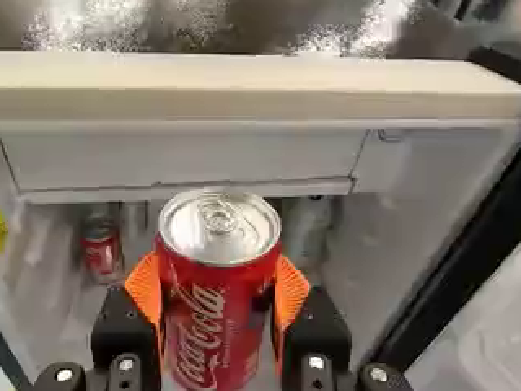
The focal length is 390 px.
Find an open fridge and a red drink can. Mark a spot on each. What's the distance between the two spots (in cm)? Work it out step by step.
Open fridge: at (171, 83), depth ≈ 22.8 cm
Red drink can: at (217, 333), depth ≈ 13.7 cm
Gap across the image ≈ 12.0 cm
Depth gap = 22.8 - 13.7 = 9.1 cm
Straight-line distance = √(gap across the image² + depth gap²) = √(12.0² + 9.1²) = 15.1 cm
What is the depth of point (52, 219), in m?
0.490
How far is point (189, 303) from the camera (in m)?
0.131
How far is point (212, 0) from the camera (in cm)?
35.5
